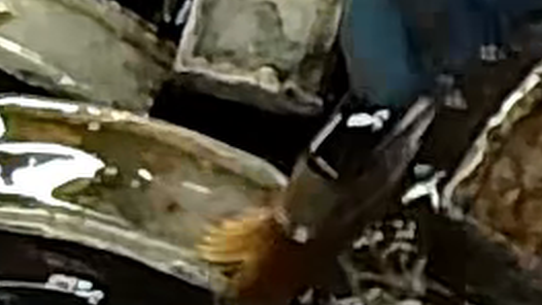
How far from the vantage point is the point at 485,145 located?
0.445 metres

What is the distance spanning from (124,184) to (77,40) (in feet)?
0.277

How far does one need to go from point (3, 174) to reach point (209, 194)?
0.069m

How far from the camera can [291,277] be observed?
1.266 ft

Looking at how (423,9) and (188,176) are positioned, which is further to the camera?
(188,176)

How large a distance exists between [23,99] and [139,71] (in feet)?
0.180

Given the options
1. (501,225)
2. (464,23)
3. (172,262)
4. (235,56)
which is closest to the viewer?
(464,23)

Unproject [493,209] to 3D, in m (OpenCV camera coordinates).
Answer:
(0.080, 0.020, 0.434)

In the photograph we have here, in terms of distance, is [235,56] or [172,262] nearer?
[172,262]

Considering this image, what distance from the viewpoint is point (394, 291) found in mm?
465

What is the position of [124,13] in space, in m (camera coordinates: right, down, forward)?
(-0.059, -0.056, 0.479)

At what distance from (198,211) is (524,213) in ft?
0.387

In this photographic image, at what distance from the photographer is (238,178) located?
423 mm

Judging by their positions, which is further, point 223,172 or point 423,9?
point 223,172

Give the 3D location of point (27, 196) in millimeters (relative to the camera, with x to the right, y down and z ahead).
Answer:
(-80, 15, 391)

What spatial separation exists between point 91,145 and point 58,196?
0.026 metres

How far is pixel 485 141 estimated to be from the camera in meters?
0.445

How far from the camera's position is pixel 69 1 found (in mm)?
472

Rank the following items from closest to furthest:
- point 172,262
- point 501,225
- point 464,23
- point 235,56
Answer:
point 464,23 → point 172,262 → point 501,225 → point 235,56

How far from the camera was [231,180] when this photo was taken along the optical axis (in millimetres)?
420

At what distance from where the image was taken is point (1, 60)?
447mm

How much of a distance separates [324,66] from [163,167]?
8.9 centimetres

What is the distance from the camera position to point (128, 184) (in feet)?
1.316
